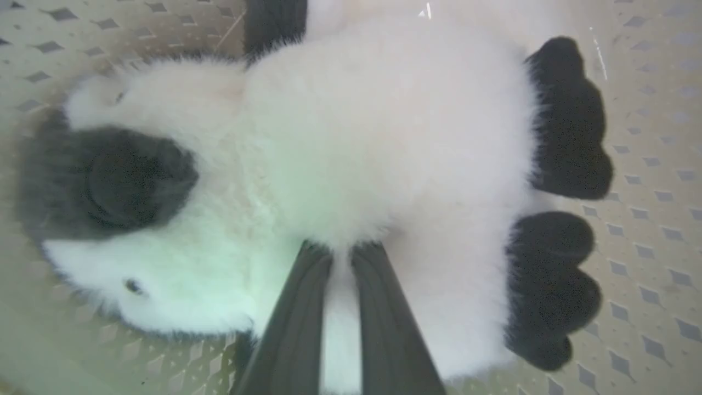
The distance between the lens and point <215, 30> is 0.151 meters.
Point <58, 348> lies at roughly 0.098 meters from the camera.
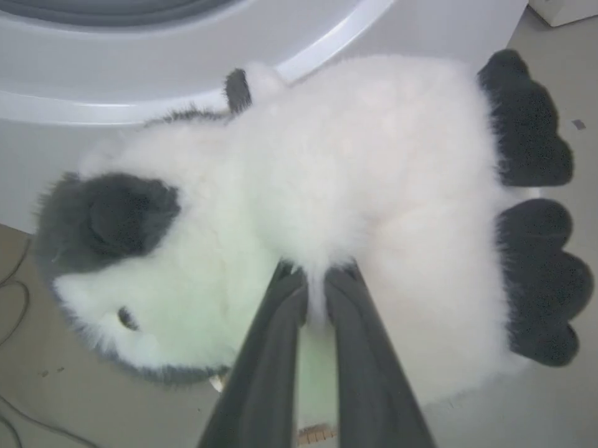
The distance between the lens and point <154, 102> is 0.283 meters.
Point <587, 353> lies at roughly 0.356 meters from the camera.
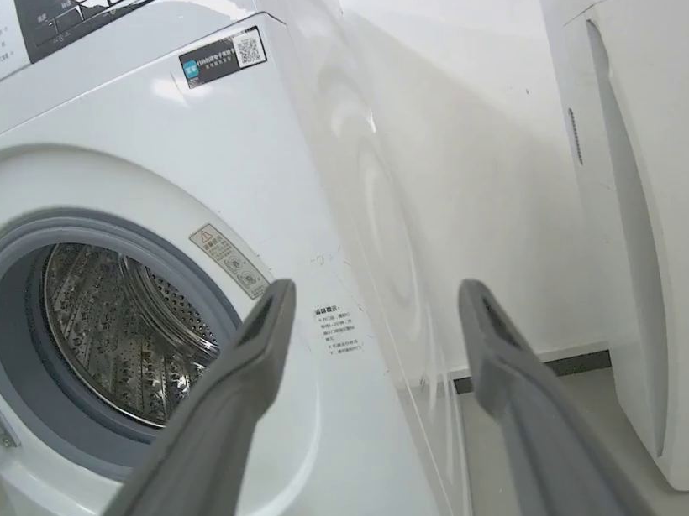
The distance between the lens and the wall seen at <439, 20> is 0.731 meters.
Point <482, 303> lies at roughly 0.099 meters from the camera.
